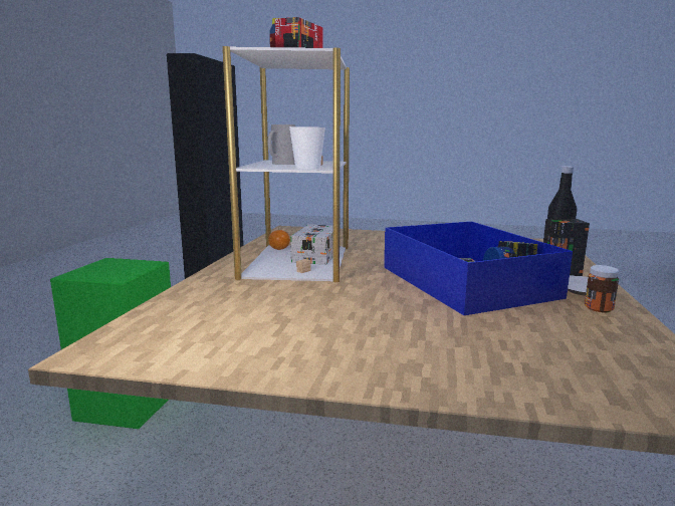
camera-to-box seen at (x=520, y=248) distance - 1.15 m
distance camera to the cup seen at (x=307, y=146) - 1.21 m
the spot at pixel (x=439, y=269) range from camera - 1.11 m
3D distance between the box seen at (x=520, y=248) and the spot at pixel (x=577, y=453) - 0.92 m
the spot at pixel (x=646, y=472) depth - 1.51 m
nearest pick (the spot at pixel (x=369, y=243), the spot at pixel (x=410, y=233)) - The spot at pixel (x=410, y=233)
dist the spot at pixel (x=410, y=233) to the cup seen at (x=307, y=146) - 0.40 m
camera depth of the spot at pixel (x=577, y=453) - 1.60 m
